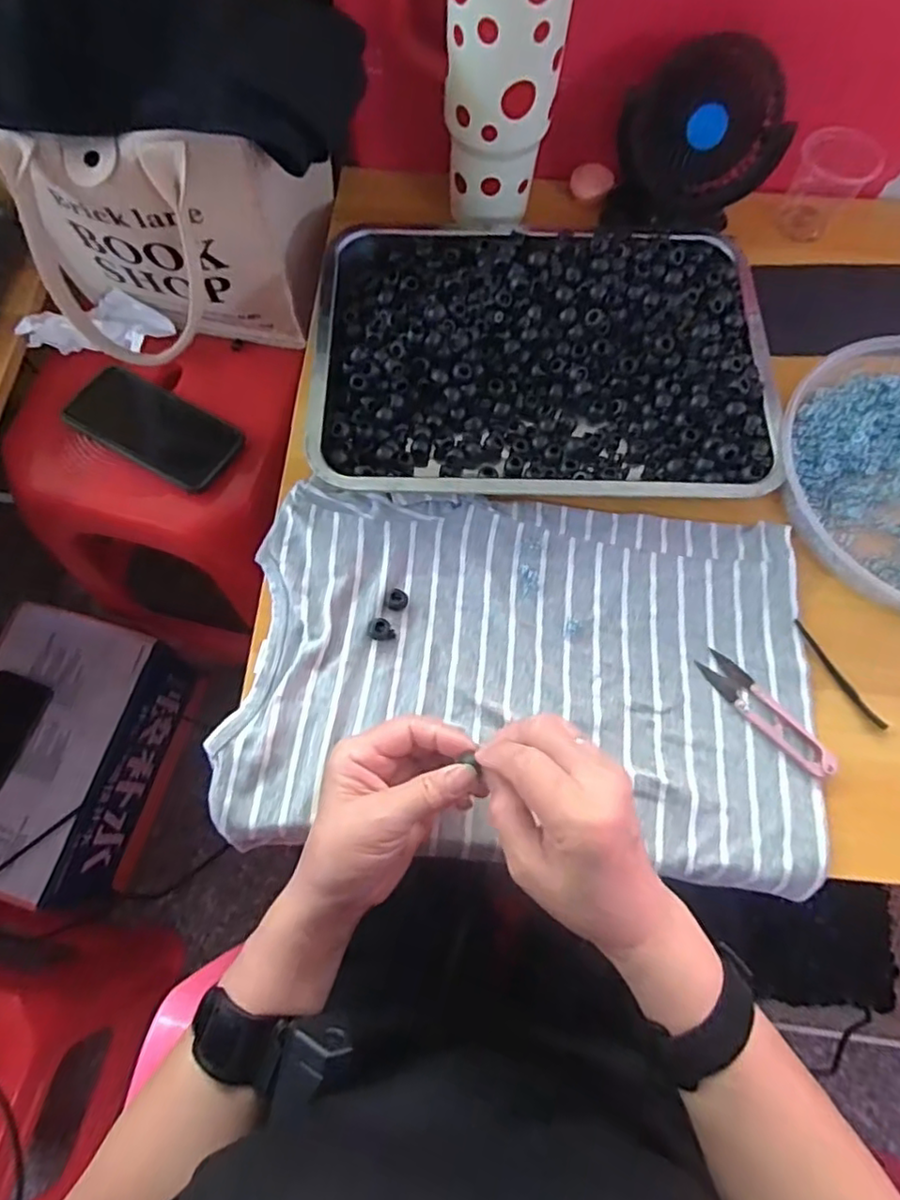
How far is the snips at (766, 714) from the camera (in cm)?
41.6
